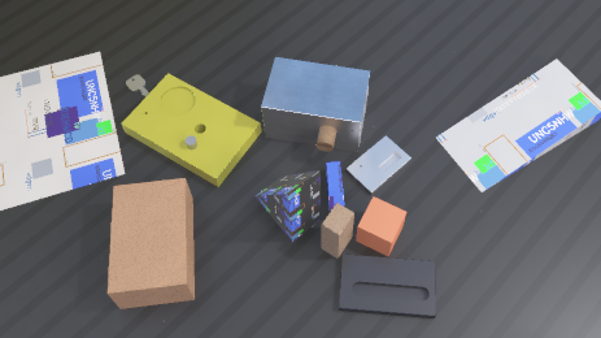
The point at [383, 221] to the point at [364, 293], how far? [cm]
8.4

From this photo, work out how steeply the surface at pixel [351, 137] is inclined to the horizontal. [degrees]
90

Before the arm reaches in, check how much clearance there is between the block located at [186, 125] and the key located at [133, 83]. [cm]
0.7

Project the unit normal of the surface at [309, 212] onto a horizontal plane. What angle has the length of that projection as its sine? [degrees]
90

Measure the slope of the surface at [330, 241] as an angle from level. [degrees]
90

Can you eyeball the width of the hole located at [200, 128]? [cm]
1.5

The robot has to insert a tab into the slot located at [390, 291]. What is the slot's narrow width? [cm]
1.6

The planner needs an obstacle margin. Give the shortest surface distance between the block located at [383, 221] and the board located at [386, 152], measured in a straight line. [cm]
2.1

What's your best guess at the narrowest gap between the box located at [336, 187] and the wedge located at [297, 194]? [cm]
1.1

